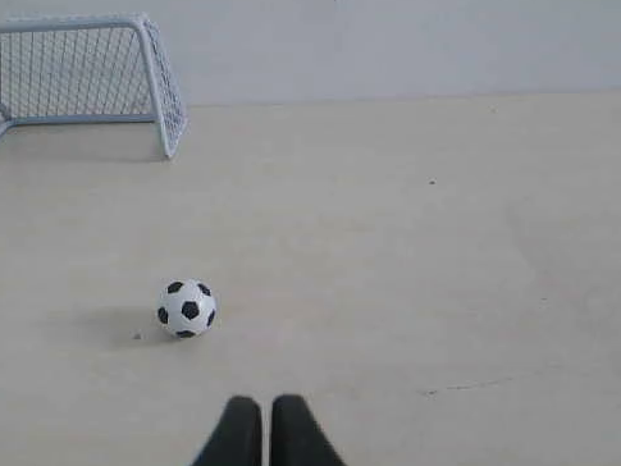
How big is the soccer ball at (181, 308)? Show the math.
Physical span ≈ 3.5 cm
Endpoints: (158, 308), (215, 308)
Span in the image = 215 − 158 = 57 px
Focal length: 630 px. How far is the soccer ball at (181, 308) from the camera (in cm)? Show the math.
Distance = focal length × physical span / span in the image = 630 × 3.5 / 57 = 38.7 cm
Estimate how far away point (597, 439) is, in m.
0.311
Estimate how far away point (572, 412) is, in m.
0.326
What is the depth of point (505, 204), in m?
0.492
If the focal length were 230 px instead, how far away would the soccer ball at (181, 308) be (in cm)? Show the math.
Distance = focal length × physical span / span in the image = 230 × 3.5 / 57 = 14.1 cm
